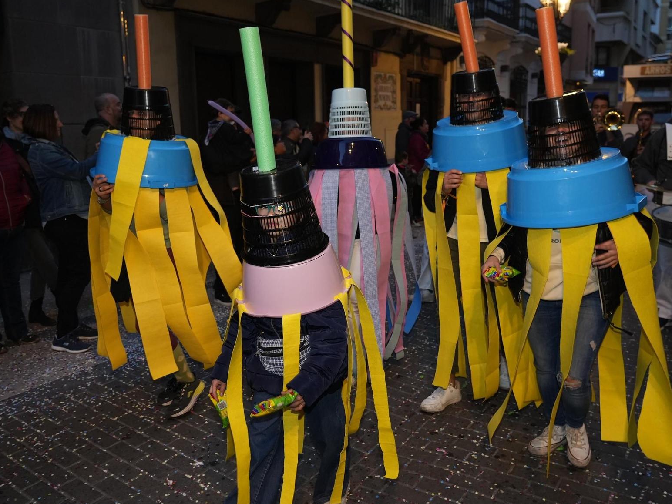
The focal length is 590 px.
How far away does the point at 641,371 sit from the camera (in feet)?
8.86

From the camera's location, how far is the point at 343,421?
2.21m

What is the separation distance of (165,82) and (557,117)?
272 inches

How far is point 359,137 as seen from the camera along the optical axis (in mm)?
3187

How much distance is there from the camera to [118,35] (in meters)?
7.44

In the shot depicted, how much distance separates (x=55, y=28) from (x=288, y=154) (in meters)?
3.20

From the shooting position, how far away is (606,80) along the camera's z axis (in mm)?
31854

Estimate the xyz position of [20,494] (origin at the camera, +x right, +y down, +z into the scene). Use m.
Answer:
(-1.44, 1.11, 2.61)

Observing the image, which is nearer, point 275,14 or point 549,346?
point 549,346

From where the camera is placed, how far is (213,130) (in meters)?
4.86

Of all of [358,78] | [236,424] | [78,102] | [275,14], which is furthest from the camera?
[358,78]

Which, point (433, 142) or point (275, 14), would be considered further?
point (275, 14)

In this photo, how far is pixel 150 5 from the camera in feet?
25.3

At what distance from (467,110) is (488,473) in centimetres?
176

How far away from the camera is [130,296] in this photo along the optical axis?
340 cm

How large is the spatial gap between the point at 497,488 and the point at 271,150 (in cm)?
185

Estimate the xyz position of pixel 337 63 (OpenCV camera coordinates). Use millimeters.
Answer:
(24, -3697, 11453)

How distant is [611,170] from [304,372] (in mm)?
1407

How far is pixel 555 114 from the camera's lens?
7.52 feet

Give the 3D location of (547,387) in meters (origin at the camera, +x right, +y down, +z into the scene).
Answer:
(0.95, 0.61, 2.71)

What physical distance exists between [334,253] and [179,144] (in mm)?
1231

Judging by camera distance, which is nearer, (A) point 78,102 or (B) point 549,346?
(B) point 549,346

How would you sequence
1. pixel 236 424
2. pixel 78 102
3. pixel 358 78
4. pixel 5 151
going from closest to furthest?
pixel 236 424, pixel 5 151, pixel 78 102, pixel 358 78
